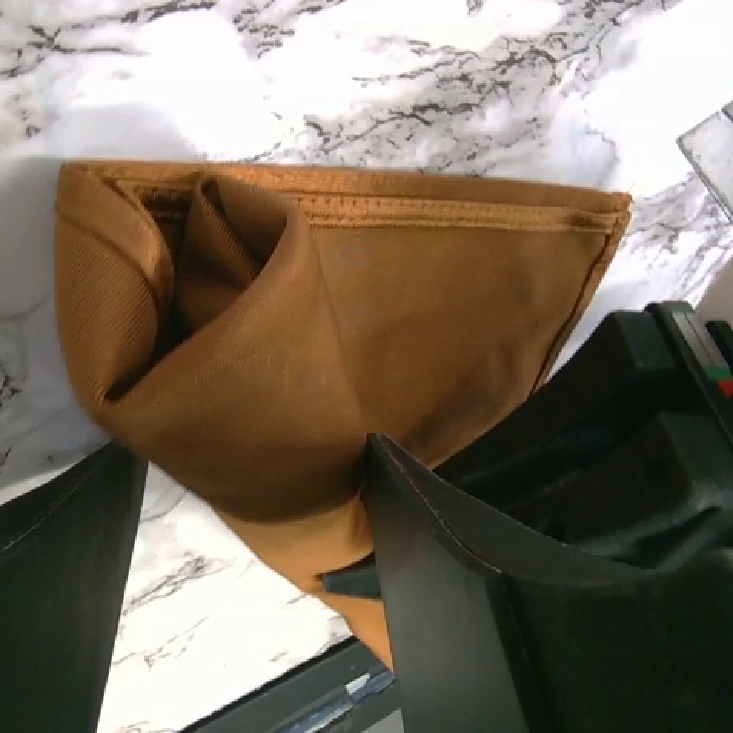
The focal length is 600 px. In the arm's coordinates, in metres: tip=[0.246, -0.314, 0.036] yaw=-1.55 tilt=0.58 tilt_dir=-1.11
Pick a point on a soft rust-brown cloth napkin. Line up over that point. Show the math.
Soft rust-brown cloth napkin: pixel (260, 317)
Spot straight below the gripper: (253, 447)
Offset right in the picture ~ -0.006 m
Offset up in the picture ~ 0.047 m
Picture right, in the arm's axes = (cos(yaw), sin(yaw)) = (cos(-1.55), sin(-1.55)) = (0.021, -1.000)
Picture up, in the arm's axes = (-sin(yaw), cos(yaw)) = (1.000, 0.021)
Move = offset right * picture right + offset up * picture up = -0.006 * (0.021, -1.000) + 0.047 * (1.000, 0.021) = (0.047, 0.007) m
Goal = tip + move = (0.246, -0.314) + (0.047, 0.007) = (0.293, -0.307) m
Length of the move = sqrt(0.047**2 + 0.007**2) = 0.048 m
Lined up already (within 0.02 m)? 0.048 >= 0.02, so no
